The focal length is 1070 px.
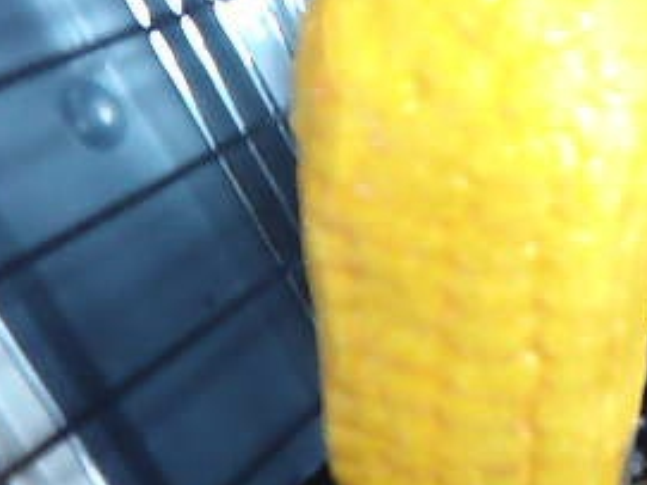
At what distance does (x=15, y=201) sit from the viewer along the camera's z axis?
0.811 ft

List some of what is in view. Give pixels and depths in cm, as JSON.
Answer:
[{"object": "corn", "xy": [504, 328], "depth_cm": 9.4}]

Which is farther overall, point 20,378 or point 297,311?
point 297,311

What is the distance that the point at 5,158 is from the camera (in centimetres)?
24.8

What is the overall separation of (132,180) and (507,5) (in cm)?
19.5

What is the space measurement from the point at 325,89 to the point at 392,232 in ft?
0.044

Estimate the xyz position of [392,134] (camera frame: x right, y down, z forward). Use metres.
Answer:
(0.006, -0.009, 0.090)

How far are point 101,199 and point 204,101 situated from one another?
1.70 inches

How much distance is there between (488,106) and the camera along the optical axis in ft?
0.282

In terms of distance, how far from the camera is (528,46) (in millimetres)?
85

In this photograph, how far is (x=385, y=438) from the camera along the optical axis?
103mm

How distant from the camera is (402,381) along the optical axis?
99mm

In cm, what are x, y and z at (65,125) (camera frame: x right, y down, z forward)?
(-5.8, -2.7, 26.1)

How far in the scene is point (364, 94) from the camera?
3.56 inches

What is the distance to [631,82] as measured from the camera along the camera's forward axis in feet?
0.285

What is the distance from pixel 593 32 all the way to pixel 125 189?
0.642 ft

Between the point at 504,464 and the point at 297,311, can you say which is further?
the point at 297,311

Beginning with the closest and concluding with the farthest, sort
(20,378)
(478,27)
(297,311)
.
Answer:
(478,27), (20,378), (297,311)
